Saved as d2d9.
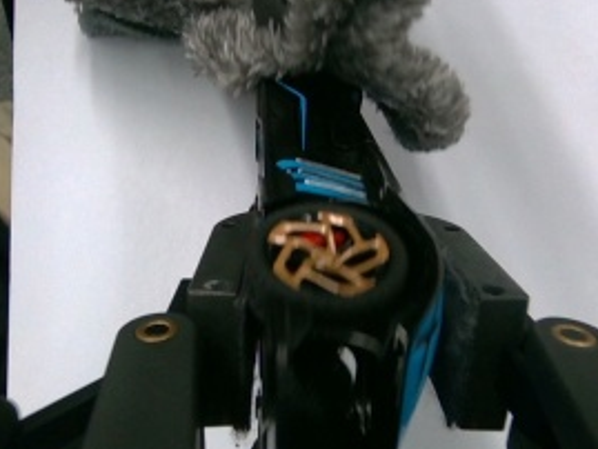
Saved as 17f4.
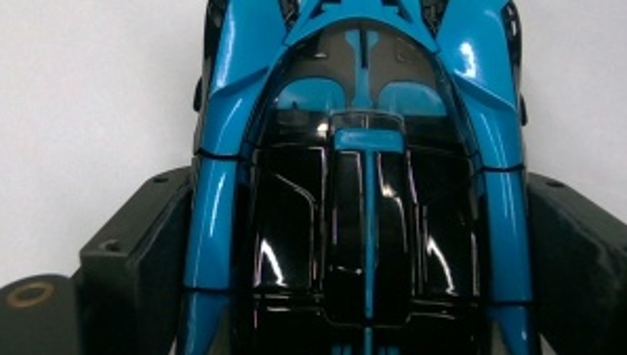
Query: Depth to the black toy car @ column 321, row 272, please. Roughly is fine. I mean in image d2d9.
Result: 3 in
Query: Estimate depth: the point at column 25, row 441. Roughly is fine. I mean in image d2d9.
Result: 2 in
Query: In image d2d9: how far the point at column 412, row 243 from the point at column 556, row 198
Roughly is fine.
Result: 6 in
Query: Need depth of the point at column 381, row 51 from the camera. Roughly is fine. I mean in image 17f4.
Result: 3 in
